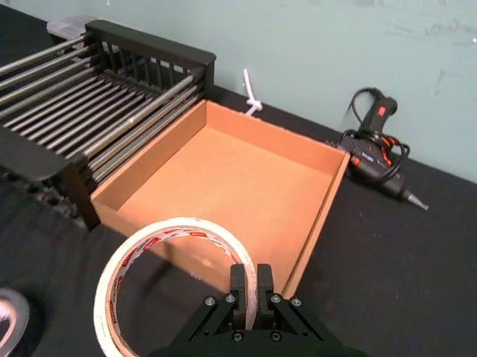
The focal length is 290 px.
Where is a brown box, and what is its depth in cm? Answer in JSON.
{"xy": [229, 169], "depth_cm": 35.9}
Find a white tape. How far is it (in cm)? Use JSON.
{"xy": [181, 227], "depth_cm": 19.1}
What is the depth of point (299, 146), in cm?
36.0
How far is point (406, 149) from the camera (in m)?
0.346
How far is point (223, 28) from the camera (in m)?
0.432
